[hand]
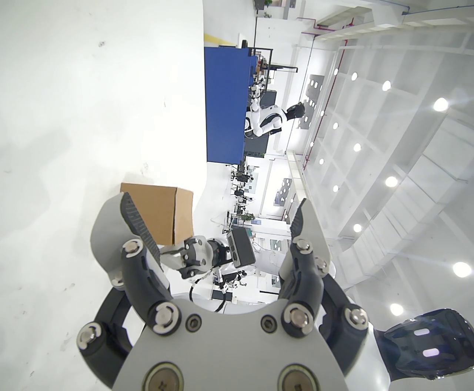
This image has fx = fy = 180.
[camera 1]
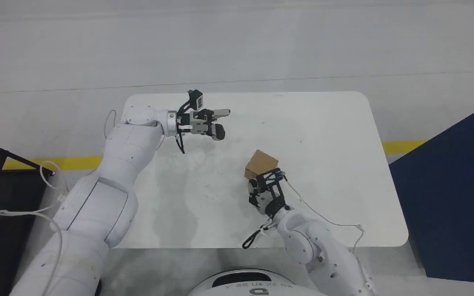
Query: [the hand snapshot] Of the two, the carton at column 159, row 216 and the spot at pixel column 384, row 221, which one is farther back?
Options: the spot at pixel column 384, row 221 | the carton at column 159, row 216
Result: the spot at pixel column 384, row 221
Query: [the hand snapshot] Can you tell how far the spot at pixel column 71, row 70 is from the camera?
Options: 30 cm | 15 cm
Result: 15 cm
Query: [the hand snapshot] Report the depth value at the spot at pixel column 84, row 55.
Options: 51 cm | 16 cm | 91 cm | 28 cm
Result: 16 cm
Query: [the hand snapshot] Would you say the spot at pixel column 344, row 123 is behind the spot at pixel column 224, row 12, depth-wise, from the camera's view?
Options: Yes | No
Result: Yes
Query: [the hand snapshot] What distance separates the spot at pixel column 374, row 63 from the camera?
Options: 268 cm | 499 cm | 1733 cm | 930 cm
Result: 499 cm
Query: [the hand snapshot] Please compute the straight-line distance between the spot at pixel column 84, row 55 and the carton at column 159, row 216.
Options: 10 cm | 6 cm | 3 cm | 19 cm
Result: 19 cm
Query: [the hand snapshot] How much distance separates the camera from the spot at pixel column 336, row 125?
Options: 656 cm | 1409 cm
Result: 656 cm
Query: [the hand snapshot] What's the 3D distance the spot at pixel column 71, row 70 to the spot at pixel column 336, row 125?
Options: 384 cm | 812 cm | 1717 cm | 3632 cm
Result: 812 cm
